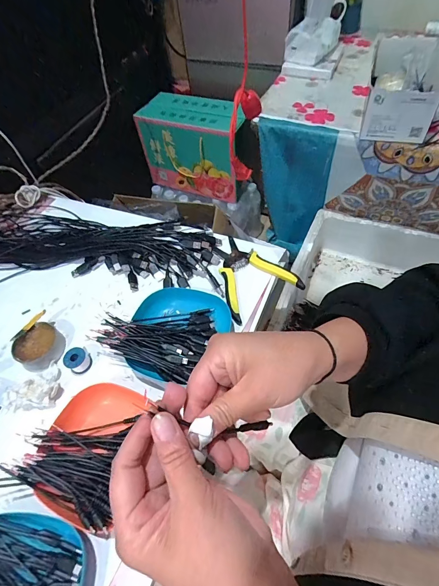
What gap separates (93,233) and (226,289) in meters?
0.267

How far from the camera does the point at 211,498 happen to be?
0.614 ft

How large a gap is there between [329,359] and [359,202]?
2.219ft

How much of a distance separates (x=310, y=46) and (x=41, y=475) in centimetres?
100.8

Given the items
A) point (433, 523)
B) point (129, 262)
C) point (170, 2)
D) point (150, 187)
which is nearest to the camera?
point (433, 523)

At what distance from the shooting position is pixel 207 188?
3.341 ft

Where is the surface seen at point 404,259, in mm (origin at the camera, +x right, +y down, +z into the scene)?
(501, -89, 857)

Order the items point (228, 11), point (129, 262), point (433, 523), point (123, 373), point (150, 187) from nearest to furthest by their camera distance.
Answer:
point (433, 523) < point (123, 373) < point (129, 262) < point (228, 11) < point (150, 187)

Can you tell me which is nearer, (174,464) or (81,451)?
(174,464)

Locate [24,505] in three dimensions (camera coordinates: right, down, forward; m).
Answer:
(-0.221, 0.241, 0.360)

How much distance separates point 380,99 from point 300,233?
40.5cm

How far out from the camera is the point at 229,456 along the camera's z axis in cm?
23.5

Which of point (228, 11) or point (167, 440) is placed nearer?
point (167, 440)

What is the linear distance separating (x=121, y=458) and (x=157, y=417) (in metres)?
0.032

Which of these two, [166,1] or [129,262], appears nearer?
[129,262]

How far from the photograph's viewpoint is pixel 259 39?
775 mm

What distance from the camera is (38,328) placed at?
466mm

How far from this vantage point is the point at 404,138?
0.630m

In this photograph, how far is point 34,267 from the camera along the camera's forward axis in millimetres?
567

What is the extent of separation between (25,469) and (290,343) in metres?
0.320

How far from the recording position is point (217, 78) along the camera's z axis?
3.122 ft

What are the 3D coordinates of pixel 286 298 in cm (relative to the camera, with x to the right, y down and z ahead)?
(16.1, 1.2, 75.7)

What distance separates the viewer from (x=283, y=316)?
2.342ft
